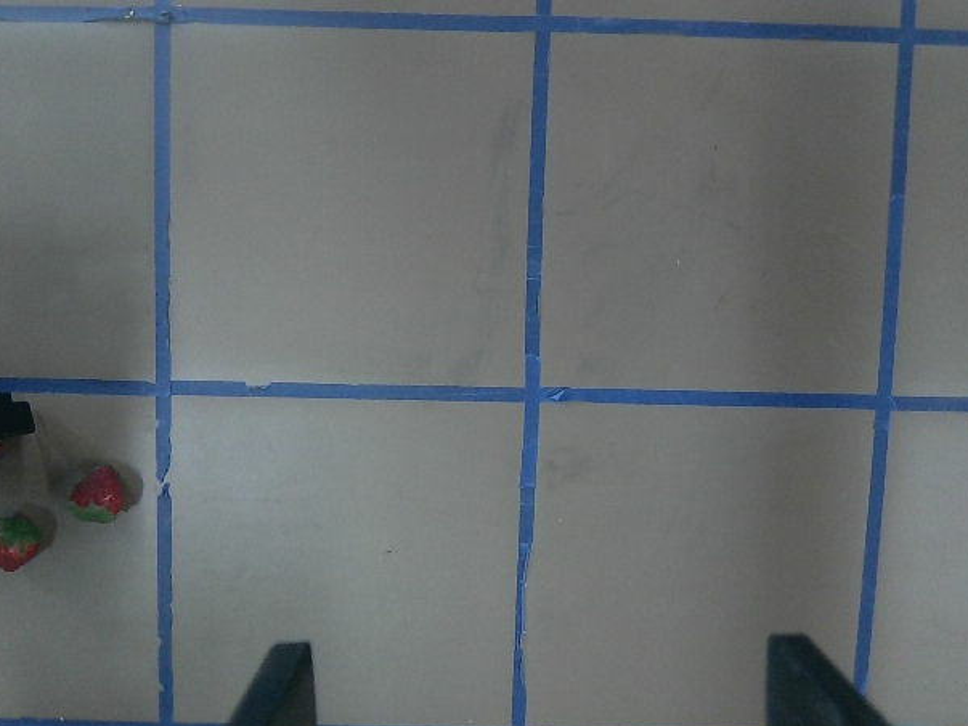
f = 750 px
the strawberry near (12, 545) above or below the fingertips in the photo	Above.
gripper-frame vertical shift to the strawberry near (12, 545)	2.9 inches down.
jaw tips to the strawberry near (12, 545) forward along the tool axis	11.9 inches.
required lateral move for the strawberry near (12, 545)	Left.
